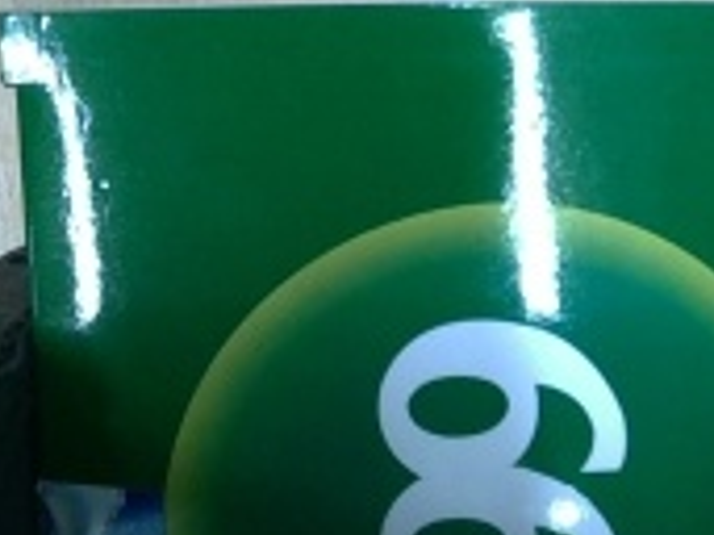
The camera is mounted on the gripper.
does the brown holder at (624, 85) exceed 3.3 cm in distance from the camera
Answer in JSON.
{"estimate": null}
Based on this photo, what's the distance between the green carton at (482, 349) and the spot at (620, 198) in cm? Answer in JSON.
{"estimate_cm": 1.6}
